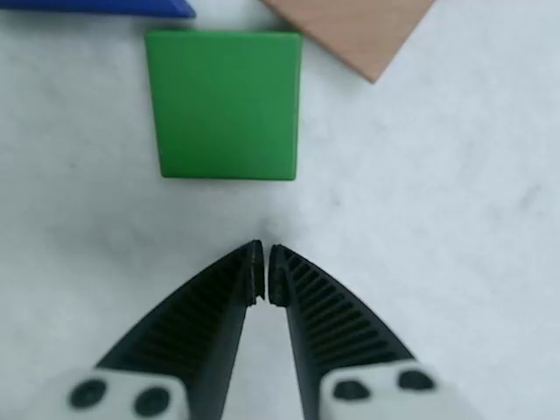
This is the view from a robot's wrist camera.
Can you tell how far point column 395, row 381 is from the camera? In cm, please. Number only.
7.4
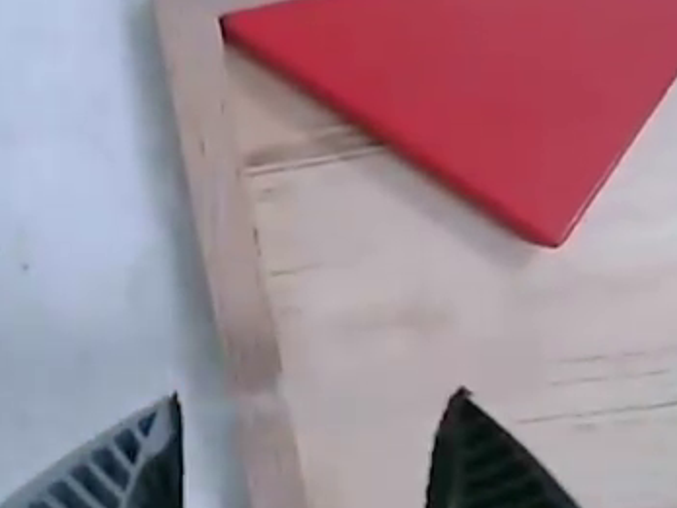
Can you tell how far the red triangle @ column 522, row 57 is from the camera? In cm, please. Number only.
15.1
